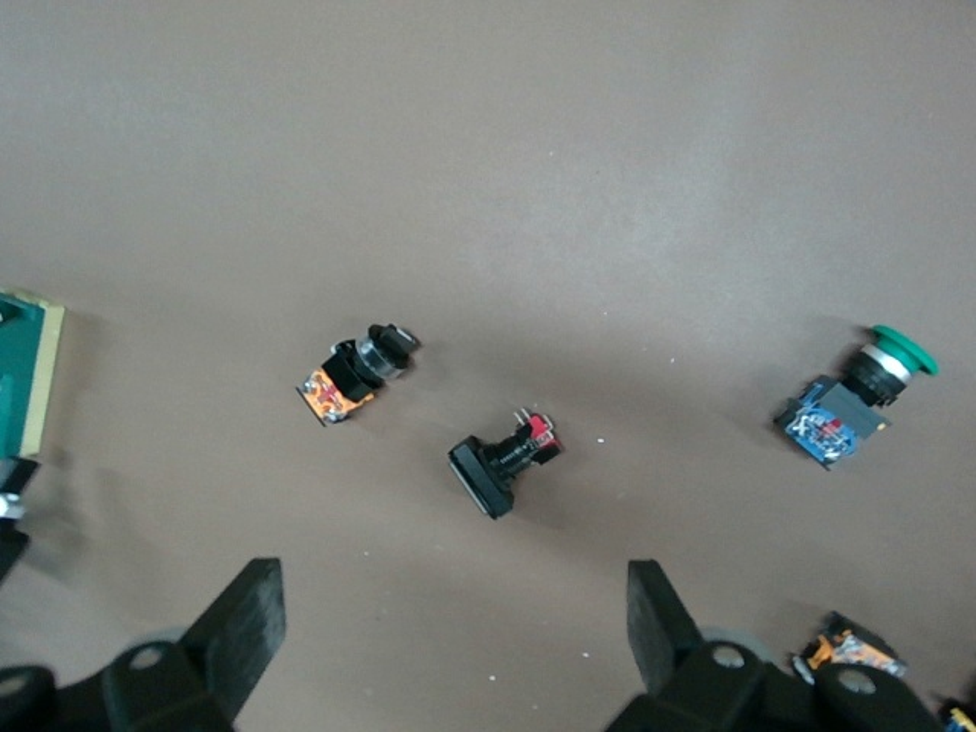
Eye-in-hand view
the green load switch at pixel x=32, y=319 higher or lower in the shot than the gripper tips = higher
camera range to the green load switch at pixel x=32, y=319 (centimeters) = 42
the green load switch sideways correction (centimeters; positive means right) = -32
